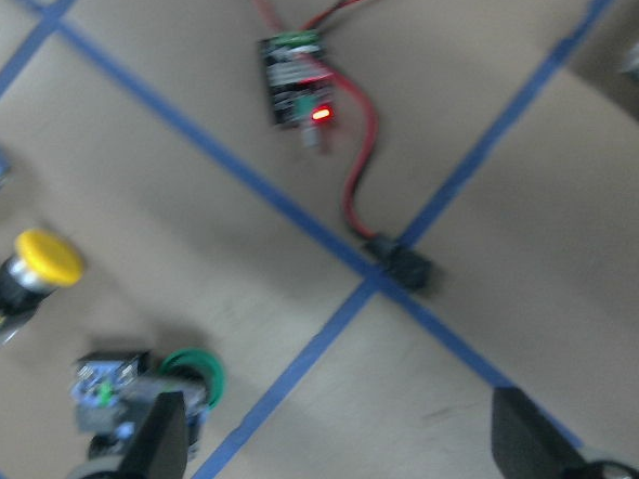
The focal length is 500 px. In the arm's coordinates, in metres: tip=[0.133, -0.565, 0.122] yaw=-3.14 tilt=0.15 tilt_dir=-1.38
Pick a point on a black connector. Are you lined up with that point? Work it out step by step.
Black connector: at (408, 268)
Going straight down, the gripper lands at: (326, 329)
Offset right in the image ≈ 0.045 m
Offset up in the image ≈ 0.035 m
Image right, in the arm's axes = (cos(yaw), sin(yaw)) = (cos(-3.14), sin(-3.14)) = (-1.000, -0.002)
Image up, in the arm's axes = (-sin(yaw), cos(yaw)) = (0.002, -1.000)
Move = offset right · image right + offset up · image up = 0.045 · (-1.000, -0.002) + 0.035 · (0.002, -1.000) = (-0.045, -0.035) m
New position = tip + move = (0.133, -0.565) + (-0.045, -0.035) = (0.088, -0.600) m
Distance to move = √((-0.045)² + (-0.035)²) = 0.057 m
Lined up (within 0.02 m)? 0.057 ≥ 0.02, so no
